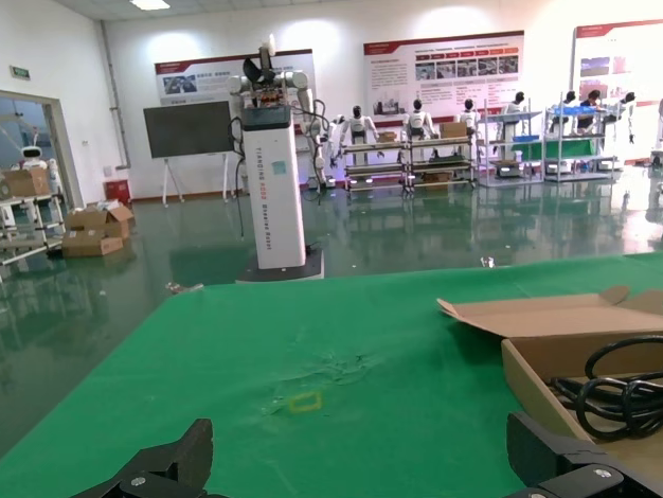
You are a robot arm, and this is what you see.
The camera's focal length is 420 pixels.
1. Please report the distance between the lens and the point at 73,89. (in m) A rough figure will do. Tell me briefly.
Somewhere near 6.0 m.
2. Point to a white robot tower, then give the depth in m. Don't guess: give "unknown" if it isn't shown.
272,176, 2.7 m
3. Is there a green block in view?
No
